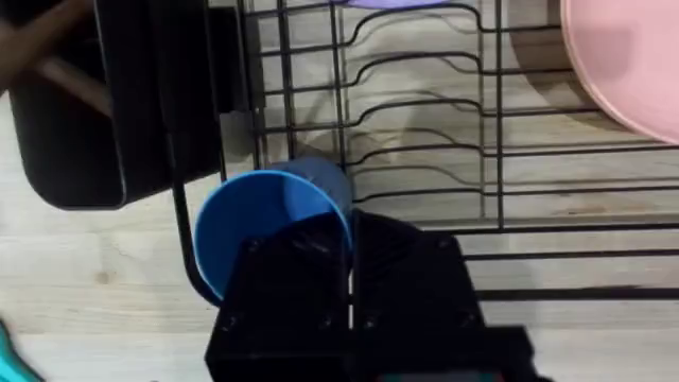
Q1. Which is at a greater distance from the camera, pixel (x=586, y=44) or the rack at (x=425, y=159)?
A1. the rack at (x=425, y=159)

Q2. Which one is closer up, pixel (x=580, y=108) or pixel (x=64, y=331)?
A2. pixel (x=580, y=108)

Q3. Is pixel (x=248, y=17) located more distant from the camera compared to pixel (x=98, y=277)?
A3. no

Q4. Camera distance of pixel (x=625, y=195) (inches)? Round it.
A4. 11 inches

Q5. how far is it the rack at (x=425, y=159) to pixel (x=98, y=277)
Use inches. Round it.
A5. 12 inches

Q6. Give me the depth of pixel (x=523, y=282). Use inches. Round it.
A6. 12 inches

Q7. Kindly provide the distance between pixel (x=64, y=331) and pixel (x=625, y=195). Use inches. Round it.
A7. 19 inches

